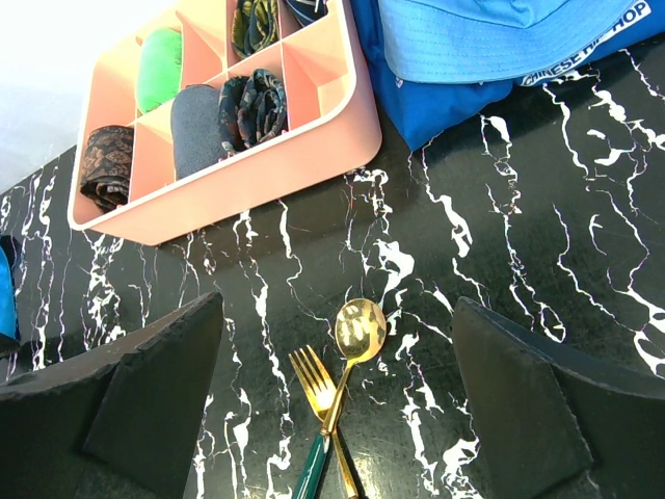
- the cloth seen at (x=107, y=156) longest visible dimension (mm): 83
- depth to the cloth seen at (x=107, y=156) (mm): 388
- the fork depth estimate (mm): 310
